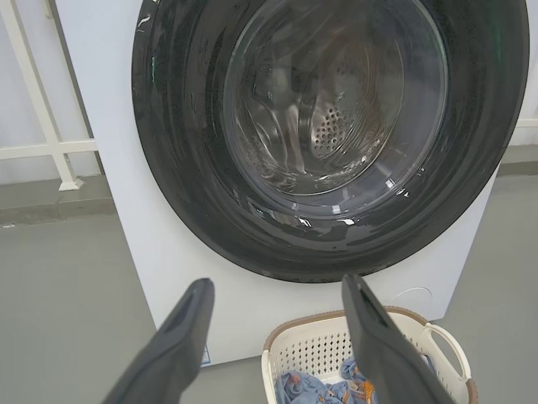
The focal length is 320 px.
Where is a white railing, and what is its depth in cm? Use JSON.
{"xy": [56, 146], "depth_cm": 110.2}
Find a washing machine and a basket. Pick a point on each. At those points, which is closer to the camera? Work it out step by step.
Washing machine: pixel (304, 119), depth: about 44.2 cm
Basket: pixel (306, 345), depth: about 55.4 cm
Compare the depths: 44.2 < 55.4
Closer: washing machine
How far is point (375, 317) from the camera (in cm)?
8.9
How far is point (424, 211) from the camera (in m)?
0.47
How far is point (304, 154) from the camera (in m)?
0.47
